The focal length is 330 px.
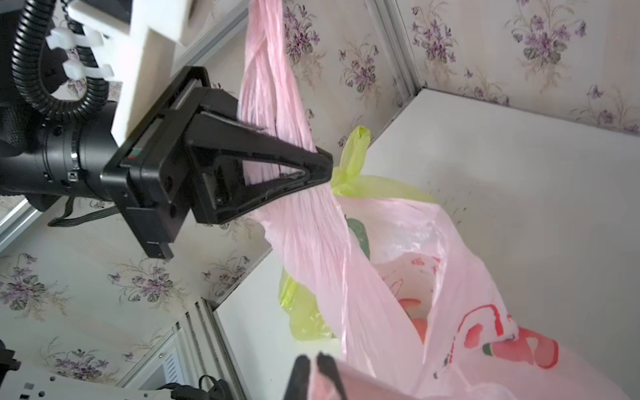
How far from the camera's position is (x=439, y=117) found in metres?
0.74

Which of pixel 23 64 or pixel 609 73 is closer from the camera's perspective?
pixel 23 64

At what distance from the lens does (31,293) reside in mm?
589

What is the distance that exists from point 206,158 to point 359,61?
68.7 centimetres

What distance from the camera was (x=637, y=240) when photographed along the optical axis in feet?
1.44

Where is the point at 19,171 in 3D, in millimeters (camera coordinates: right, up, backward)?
(-173, 15, -184)

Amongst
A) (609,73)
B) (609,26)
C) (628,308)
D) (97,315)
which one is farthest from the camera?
(97,315)

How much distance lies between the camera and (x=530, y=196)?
541mm

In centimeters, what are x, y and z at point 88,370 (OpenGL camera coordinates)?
(-49.5, -33.8, -70.4)

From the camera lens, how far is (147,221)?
0.536ft

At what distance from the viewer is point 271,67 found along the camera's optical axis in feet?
0.54

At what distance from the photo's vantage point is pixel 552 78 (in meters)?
0.58

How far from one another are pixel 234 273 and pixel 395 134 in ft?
1.65

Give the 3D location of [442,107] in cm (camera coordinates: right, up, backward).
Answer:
(27.8, 19.7, -75.7)

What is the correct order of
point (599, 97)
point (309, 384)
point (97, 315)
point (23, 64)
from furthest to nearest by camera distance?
point (97, 315) > point (599, 97) > point (23, 64) > point (309, 384)

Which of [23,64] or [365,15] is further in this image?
[365,15]

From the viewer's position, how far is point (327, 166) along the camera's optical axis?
19.2 cm

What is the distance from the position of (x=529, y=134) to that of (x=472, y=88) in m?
0.18

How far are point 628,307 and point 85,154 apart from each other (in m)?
0.56

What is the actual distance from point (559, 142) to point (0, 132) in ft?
2.31

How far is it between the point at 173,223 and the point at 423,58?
0.77 metres

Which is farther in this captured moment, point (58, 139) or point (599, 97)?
point (599, 97)

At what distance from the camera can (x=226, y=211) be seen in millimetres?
199
